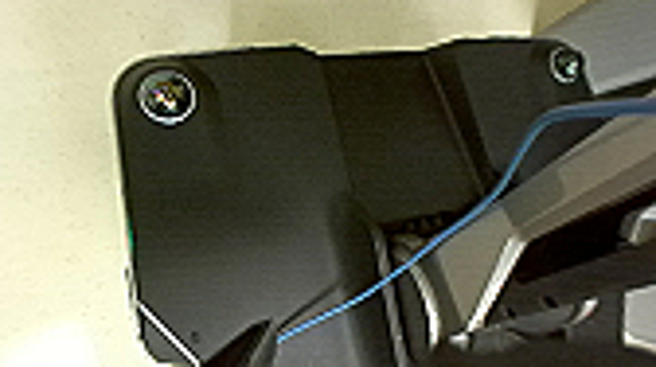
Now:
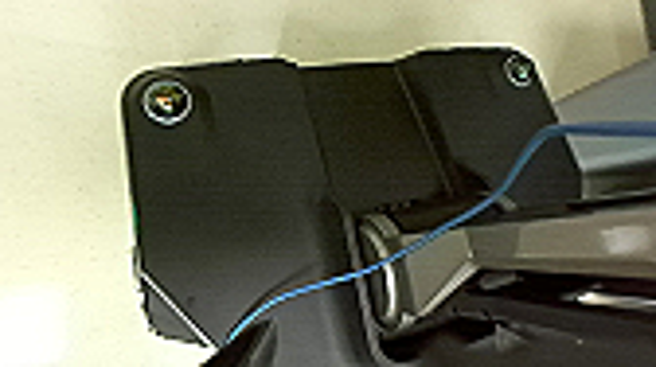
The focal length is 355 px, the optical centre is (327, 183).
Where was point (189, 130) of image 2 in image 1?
[193, 130]
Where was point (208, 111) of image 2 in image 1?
[216, 106]
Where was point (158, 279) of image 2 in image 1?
[157, 306]
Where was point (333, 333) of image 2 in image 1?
out of view
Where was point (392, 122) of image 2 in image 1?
[421, 120]
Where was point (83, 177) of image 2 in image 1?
[73, 171]
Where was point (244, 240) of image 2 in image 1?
[256, 260]
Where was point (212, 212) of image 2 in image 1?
[220, 227]
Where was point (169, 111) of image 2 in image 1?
[169, 106]
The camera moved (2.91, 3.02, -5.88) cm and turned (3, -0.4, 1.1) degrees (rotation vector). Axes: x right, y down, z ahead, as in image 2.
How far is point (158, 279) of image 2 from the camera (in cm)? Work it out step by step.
Match in image 1: (157, 306)
Lens distortion: small
Without the rotation = (157, 306) rotated by (-3, 0.4, -1.1) degrees = (159, 330)
Disparity in y = 330 - 279 = 51 px
Pixels from centre = 330 - 183 = 147 px
Depth = (focal length * move down - pixels from centre * move ahead) / disparity = (355 * 3.02 - 147 * (-5.88)) / 51 = (1072.1 - (-864.36)) / 51 = 1936.46 / 51 = 38.0 cm
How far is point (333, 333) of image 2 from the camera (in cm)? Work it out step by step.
Match in image 1: out of view, so can't triangulate
Estimated depth ≈ 37.9 cm
